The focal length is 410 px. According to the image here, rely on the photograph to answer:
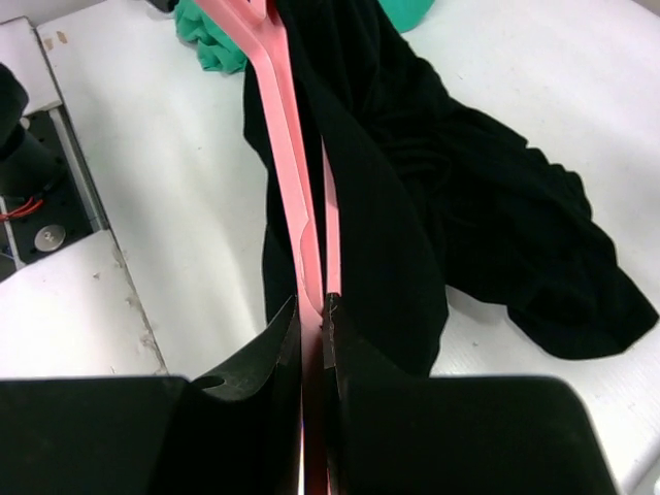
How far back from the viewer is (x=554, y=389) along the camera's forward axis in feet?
0.110

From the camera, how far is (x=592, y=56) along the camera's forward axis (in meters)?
0.486

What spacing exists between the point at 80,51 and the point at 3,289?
0.336m

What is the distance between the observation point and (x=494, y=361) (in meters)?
0.338

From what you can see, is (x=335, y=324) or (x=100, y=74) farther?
(x=100, y=74)

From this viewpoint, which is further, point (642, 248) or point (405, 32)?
point (405, 32)

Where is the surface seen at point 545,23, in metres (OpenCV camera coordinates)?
(0.272, -0.290, 0.515)

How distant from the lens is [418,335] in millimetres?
294

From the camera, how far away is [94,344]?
1.180 feet

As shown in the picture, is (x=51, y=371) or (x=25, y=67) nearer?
(x=51, y=371)

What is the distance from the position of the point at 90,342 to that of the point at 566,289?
0.407 meters

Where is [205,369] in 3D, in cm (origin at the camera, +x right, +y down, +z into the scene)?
(-10.8, 10.2, 34.7)

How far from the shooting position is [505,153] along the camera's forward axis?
14.48 inches

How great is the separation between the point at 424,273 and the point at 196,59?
1.382 feet

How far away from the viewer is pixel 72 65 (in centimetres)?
52.3

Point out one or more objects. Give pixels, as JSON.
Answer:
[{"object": "hanger", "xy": [281, 135]}]

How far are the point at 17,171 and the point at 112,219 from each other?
0.312 feet

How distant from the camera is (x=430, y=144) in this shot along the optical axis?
36.5 centimetres
